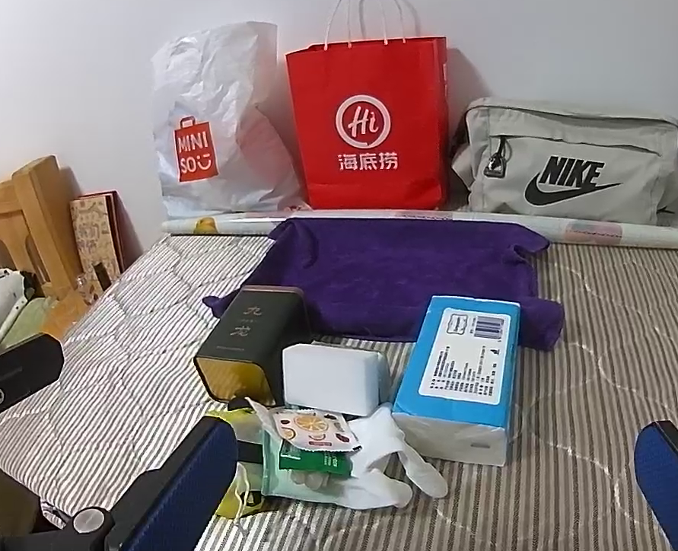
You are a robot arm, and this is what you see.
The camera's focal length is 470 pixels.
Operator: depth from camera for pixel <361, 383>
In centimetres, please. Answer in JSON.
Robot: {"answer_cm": 37.8}
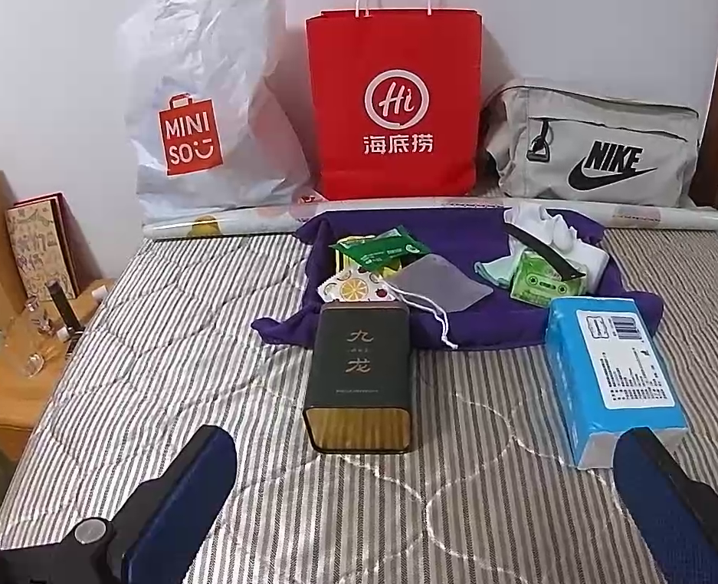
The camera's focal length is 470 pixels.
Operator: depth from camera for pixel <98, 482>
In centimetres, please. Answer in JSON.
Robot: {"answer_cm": 35.2}
